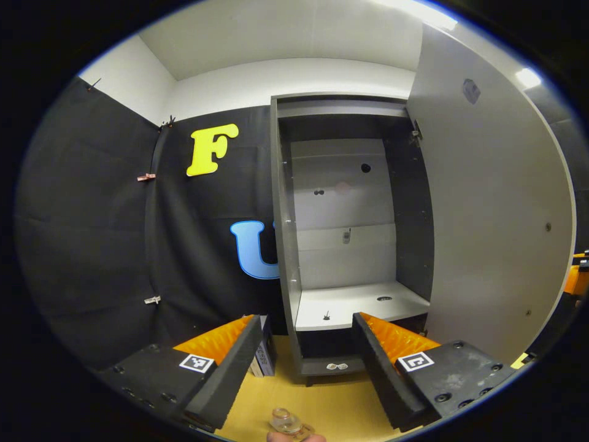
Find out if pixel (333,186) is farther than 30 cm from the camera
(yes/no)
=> yes
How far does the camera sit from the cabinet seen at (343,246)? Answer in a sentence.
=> I'd say 66.5 cm.
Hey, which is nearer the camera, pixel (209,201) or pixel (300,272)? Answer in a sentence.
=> Pretty sure it's pixel (300,272).
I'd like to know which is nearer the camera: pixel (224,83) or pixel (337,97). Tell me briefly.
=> Pixel (337,97).
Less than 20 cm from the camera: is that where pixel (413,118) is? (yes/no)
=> no
